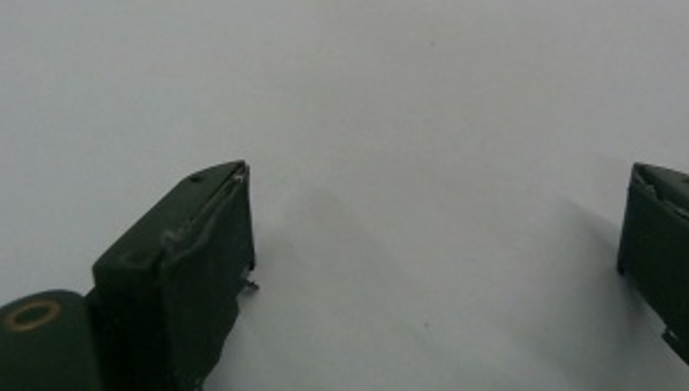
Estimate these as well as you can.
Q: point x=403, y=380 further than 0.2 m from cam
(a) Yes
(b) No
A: (b)
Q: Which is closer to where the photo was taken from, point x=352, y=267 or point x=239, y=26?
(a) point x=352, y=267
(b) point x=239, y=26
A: (a)
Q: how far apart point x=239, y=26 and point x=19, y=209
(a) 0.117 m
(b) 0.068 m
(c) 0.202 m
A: (b)
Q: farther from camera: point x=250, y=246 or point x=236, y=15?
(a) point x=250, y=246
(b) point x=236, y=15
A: (b)
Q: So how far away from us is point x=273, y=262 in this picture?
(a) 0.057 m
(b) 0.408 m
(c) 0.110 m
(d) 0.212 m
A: (c)
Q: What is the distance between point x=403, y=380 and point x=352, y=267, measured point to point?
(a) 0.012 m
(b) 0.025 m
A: (b)
